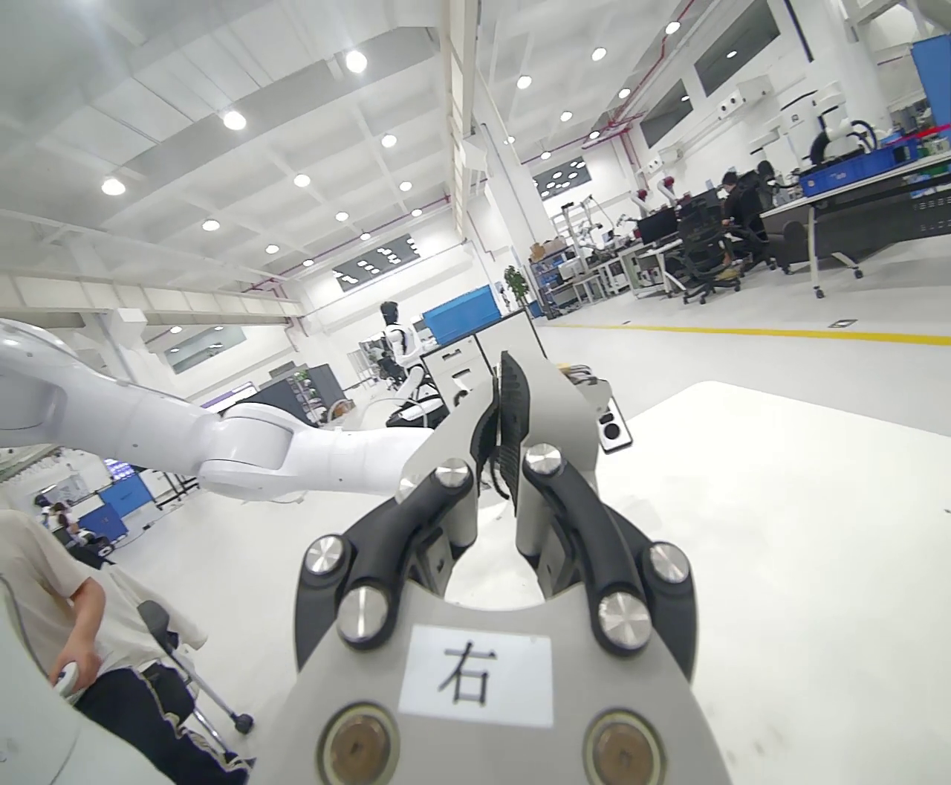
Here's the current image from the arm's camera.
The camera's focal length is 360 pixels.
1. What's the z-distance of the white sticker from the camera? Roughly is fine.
About 6 cm.
